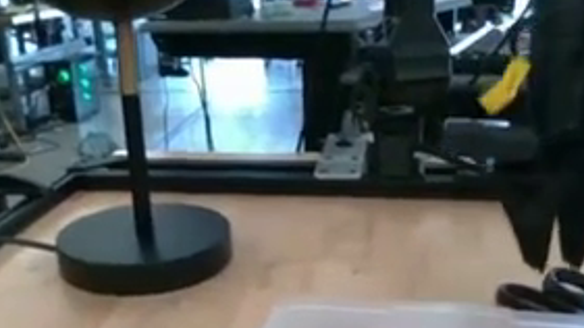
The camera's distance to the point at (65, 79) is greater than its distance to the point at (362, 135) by 4.08 m.
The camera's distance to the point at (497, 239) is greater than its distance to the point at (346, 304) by 0.13 m.
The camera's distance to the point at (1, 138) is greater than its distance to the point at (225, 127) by 0.89 m.
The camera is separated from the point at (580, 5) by 0.43 m.
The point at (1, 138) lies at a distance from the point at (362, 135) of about 4.11 m.
